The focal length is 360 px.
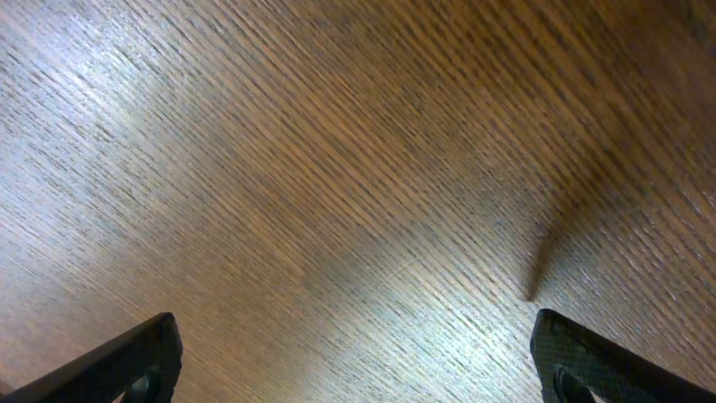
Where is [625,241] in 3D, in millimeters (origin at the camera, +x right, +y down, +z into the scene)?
(66, 10, 89)

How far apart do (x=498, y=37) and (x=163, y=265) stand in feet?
0.41

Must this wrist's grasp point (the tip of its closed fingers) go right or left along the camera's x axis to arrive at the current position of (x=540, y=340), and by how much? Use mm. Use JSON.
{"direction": "right", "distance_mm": 47}

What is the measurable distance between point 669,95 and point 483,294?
6.4 cm

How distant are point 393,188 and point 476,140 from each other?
0.079 ft

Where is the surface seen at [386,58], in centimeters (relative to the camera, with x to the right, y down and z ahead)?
(0.6, -3.3, 8.3)

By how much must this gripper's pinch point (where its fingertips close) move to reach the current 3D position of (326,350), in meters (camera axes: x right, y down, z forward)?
(-0.011, 0.019, 0.034)

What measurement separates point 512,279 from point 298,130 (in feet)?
0.23

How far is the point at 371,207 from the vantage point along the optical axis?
0.10 m

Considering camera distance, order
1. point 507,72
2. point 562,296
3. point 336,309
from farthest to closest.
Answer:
point 336,309 → point 562,296 → point 507,72

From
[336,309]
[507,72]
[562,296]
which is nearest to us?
[507,72]

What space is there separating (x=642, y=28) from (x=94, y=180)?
0.15 metres

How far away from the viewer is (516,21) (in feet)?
0.24

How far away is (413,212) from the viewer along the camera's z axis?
0.10 metres

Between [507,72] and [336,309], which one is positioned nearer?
[507,72]

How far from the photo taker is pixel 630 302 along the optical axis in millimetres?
96

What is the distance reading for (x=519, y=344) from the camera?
0.11 meters

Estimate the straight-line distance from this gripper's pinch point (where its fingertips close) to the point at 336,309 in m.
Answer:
0.03

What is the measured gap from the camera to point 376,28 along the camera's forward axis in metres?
0.08

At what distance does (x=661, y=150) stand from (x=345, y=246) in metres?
0.08

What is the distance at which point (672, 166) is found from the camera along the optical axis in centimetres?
8.0

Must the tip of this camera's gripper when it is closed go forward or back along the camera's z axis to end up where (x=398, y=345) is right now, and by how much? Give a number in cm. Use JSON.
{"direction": "forward", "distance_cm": 2.6}

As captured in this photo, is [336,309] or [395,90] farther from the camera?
[336,309]

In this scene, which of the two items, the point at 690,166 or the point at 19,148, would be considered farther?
the point at 19,148

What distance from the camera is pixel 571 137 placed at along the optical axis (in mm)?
82

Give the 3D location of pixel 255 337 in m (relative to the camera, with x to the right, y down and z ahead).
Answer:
(-0.039, 0.050, 0.135)

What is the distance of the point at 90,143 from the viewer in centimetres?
11.2
